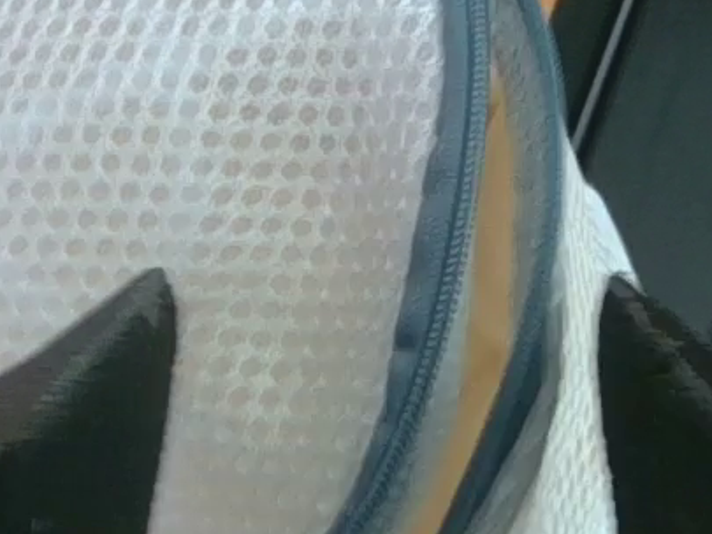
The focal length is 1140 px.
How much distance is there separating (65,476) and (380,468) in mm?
48

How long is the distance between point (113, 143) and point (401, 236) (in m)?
0.043

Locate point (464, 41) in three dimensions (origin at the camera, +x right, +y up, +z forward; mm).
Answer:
(14, 29, 143)

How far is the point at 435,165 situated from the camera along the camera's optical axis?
14.1 cm

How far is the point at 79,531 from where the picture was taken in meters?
0.105

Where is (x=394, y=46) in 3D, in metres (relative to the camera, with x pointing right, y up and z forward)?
(0.005, 0.028, 0.145)

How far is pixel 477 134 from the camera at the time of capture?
140 mm

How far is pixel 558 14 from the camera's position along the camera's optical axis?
1.132 feet

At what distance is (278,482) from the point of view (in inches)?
5.65

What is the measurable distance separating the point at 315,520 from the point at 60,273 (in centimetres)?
4.9

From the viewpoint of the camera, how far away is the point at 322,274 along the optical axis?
0.144 m

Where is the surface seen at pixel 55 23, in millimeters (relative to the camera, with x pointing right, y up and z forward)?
(-43, 35, 161)

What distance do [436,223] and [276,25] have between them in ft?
0.117

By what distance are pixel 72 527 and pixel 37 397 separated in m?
0.012

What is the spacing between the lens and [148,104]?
0.507 ft

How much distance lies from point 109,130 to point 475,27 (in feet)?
0.170

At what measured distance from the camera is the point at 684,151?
1.123ft

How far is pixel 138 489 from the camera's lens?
12.7 cm
